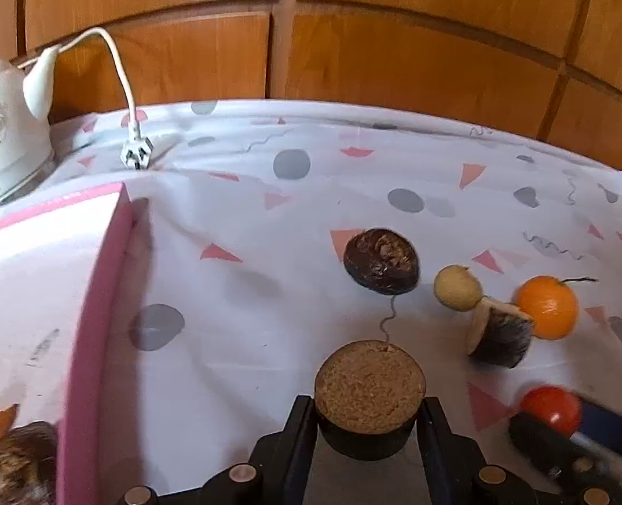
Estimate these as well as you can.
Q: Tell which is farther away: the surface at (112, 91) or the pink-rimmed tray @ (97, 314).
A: surface at (112, 91)
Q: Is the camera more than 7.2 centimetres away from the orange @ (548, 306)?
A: yes
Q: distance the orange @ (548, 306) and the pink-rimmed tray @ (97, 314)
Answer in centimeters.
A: 23.4
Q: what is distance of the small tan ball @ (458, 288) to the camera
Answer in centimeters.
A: 18.0
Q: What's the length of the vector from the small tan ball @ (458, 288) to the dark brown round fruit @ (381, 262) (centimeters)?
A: 4.5
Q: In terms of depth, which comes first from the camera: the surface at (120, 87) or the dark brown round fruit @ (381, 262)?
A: dark brown round fruit @ (381, 262)
